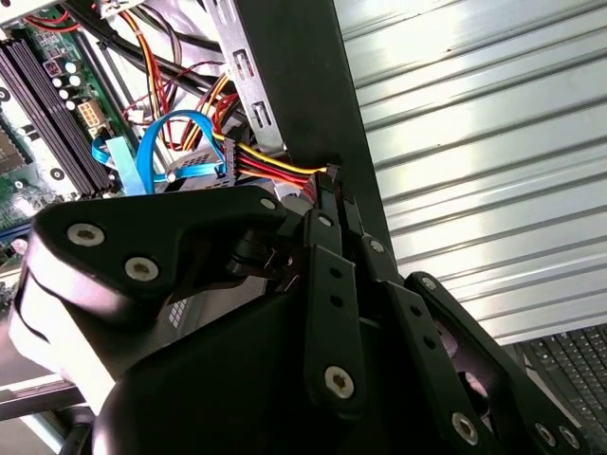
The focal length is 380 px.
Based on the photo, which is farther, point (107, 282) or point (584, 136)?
point (584, 136)

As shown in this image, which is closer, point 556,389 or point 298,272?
point 298,272

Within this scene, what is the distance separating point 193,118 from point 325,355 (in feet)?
0.561

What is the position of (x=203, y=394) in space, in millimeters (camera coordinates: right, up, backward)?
(-16, -27, -60)

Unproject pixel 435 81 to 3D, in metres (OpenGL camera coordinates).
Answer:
(0.114, 0.124, -0.319)

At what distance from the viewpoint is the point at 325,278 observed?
0.296 ft

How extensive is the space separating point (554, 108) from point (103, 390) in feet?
1.294

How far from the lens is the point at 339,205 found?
0.148 metres

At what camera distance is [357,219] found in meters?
0.143

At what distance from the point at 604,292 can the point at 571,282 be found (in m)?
0.048

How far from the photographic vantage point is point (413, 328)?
0.285 ft

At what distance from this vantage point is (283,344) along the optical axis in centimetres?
7.7

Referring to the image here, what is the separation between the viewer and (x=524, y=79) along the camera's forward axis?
318mm

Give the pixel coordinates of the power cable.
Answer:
(276, 167)

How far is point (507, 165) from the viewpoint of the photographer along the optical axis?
1.177ft

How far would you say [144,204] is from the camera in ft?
0.285

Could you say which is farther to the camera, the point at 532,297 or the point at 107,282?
the point at 532,297
